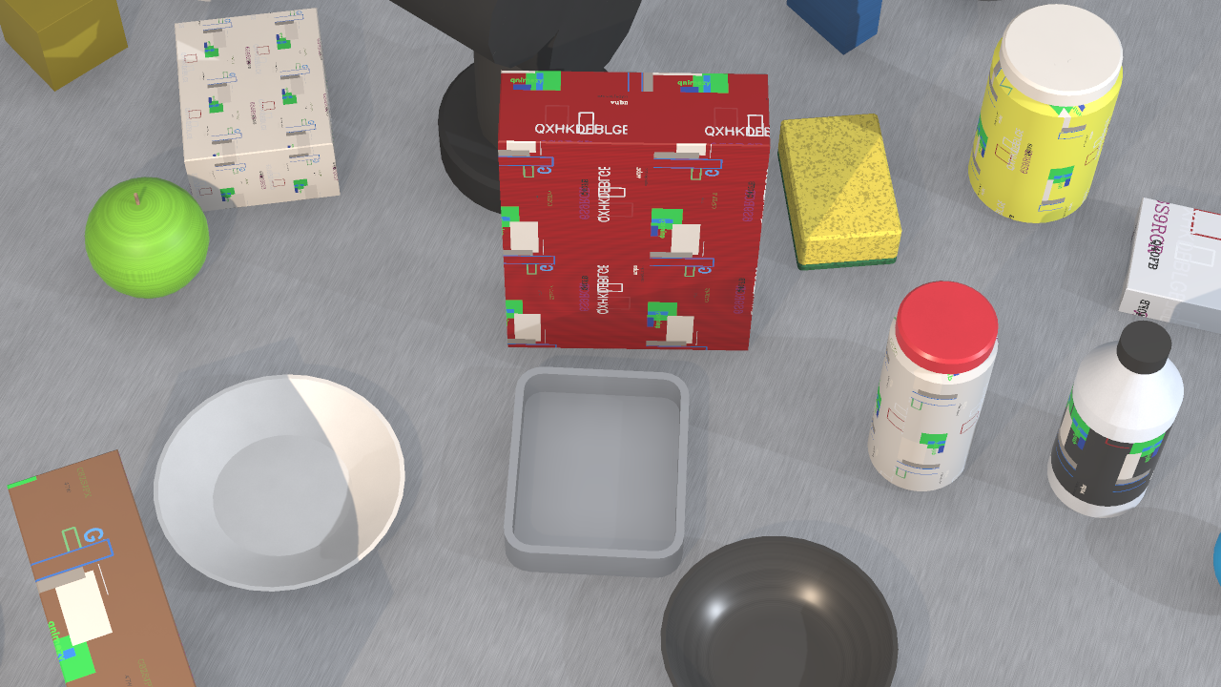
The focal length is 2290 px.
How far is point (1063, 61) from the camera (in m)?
1.489
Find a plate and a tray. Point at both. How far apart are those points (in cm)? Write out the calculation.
Plate: pixel (279, 483), depth ~ 146.6 cm
Tray: pixel (597, 472), depth ~ 147.4 cm
Offset in the image plane ~ 20.4 cm
Depth offset = 147.4 - 146.6 = 0.8 cm
Total distance = sqrt(offset in the image plane**2 + depth offset**2) = sqrt(20.4**2 + 0.8**2) = 20.4 cm
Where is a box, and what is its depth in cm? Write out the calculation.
Pixel: (631, 207)
Edges: (501, 208), (762, 212)
Apparent span = sqrt((762 - 501)**2 + (212 - 208)**2) = 261 px
True span ~ 16.0 cm
Distance = focal length * true span / apparent span = 2290 * 16.0 / 261 = 140.4 cm
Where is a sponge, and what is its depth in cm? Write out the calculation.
Pixel: (838, 192)
Edges: (786, 201), (891, 182)
Apparent span = sqrt((891 - 786)**2 + (201 - 182)**2) = 107 px
True span ~ 7.3 cm
Distance = focal length * true span / apparent span = 2290 * 7.3 / 107 = 156.2 cm
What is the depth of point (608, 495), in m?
1.465
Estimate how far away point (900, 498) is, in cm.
146.9
